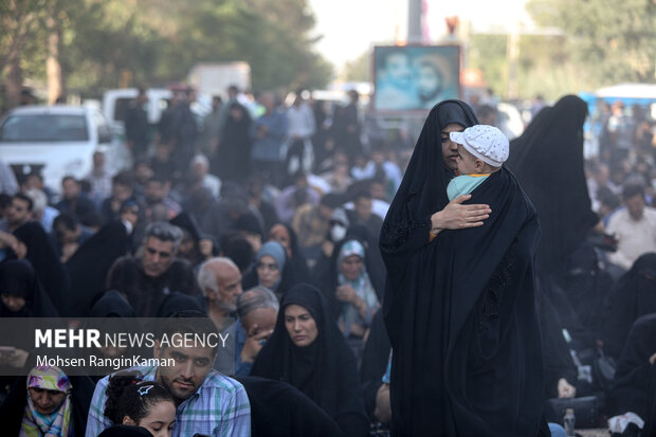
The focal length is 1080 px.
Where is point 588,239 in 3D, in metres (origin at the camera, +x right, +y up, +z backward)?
(1.99, -0.16, -8.24)

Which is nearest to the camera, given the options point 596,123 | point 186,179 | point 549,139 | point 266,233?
point 549,139

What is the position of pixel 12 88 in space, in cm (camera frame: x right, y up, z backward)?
(-632, 260, -2162)

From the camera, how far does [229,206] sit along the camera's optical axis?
10.4 meters

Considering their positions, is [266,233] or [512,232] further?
[266,233]

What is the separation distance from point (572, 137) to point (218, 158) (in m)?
10.5

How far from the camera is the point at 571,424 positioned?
5926mm

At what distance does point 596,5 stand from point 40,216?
927 inches

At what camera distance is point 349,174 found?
1550cm

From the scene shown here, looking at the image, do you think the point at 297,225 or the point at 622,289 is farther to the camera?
the point at 297,225

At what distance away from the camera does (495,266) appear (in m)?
3.88

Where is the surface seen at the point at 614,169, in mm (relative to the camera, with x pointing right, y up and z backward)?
(4373, 744, -16516)

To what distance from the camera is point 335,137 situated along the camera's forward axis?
725 inches

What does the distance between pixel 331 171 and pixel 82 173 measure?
352cm

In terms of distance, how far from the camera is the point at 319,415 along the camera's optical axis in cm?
495

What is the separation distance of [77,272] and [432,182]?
14.5ft

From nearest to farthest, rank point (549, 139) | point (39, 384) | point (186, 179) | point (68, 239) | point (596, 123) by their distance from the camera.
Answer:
point (39, 384), point (549, 139), point (68, 239), point (186, 179), point (596, 123)

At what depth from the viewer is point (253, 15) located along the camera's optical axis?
47.3m

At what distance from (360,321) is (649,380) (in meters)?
2.47

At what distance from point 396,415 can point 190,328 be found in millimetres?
1024

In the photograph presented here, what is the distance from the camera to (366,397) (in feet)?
20.2

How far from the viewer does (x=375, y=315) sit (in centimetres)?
680

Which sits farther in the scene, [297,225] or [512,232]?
[297,225]
